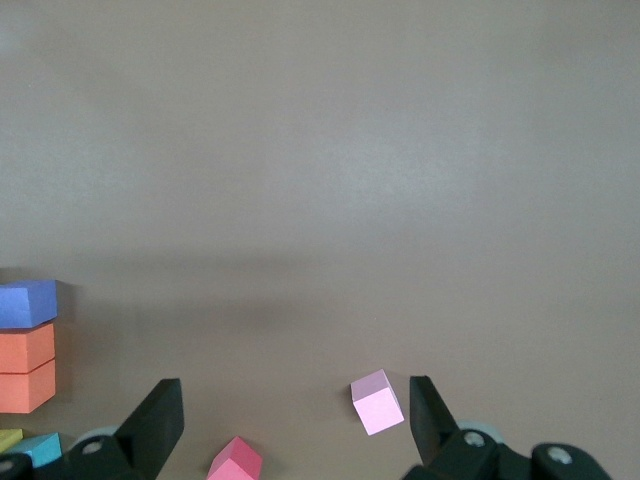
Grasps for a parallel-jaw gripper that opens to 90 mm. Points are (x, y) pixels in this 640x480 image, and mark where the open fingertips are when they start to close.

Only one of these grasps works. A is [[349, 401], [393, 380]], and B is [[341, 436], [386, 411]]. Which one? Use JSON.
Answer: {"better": "A", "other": "finger_hits_object"}

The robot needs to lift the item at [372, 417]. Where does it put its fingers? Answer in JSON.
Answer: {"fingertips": [[353, 411], [399, 390]]}

